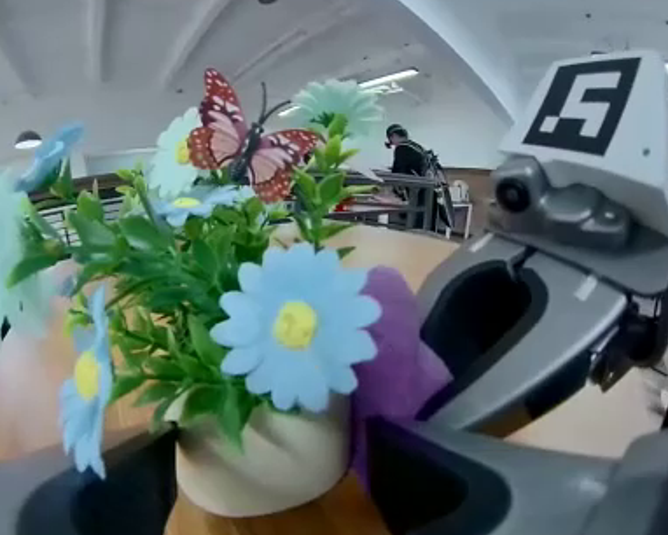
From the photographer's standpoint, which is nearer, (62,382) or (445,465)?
(445,465)

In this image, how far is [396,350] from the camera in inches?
4.14

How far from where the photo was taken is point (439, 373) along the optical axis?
109 millimetres

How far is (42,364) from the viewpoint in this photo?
0.151m

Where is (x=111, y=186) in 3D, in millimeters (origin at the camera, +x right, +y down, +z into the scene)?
(-646, -263, 593)

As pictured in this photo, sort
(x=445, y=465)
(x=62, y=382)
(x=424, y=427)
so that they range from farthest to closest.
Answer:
1. (x=62, y=382)
2. (x=424, y=427)
3. (x=445, y=465)

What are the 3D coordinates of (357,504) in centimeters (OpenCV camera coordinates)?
(2.0, 12.5, 11.3)

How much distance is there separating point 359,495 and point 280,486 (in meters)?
0.063

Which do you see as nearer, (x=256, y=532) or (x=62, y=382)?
(x=256, y=532)

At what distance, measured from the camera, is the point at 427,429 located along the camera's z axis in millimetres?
95

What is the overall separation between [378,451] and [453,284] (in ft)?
0.312

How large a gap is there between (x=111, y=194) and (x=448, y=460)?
94.1 cm

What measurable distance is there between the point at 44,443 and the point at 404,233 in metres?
0.943

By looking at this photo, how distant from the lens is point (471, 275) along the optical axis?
143 millimetres

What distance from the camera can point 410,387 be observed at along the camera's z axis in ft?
0.338

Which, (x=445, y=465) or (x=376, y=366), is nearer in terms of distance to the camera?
(x=445, y=465)

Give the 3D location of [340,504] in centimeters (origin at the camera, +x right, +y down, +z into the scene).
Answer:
(1.0, 12.4, 11.2)

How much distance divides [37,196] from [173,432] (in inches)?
35.12

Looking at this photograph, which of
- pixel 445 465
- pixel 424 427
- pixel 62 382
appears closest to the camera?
pixel 445 465

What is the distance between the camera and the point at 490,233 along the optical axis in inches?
6.07

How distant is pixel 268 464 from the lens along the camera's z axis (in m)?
0.088

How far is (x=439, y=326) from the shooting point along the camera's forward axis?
0.141 meters

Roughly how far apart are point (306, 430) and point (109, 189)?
884 mm
